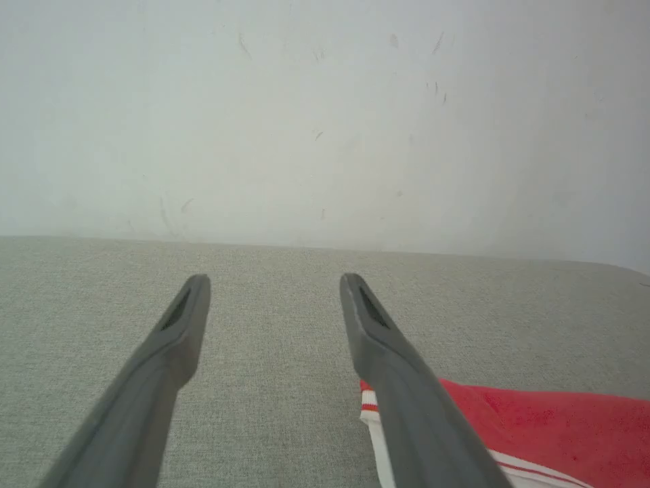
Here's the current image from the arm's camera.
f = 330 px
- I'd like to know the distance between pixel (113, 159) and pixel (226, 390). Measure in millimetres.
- A straight line from pixel (113, 159) to pixel (226, 390) would be 430 millimetres long.
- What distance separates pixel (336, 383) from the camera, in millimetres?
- From the lens, pixel (336, 383) is about 246 millimetres away.
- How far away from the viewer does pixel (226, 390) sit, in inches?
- Pixel (226, 390) is at a depth of 8.9 inches.
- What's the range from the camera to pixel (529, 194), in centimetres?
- From where the picture was taken, pixel (529, 194) is about 63.9 centimetres away.
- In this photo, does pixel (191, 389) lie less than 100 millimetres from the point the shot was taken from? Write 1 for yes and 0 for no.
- 0
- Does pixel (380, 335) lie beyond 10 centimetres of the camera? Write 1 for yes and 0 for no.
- 0
